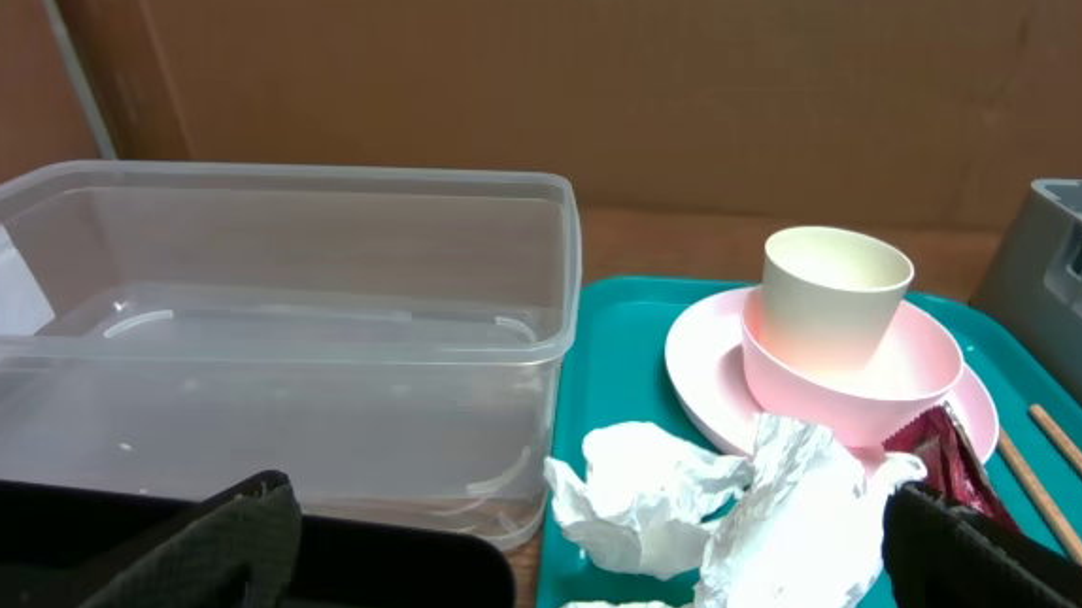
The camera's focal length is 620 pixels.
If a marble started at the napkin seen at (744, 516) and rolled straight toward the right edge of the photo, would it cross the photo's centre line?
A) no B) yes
A) no
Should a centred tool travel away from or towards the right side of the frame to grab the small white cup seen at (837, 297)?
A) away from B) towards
B) towards
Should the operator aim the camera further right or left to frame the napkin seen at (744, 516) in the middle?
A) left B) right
B) right
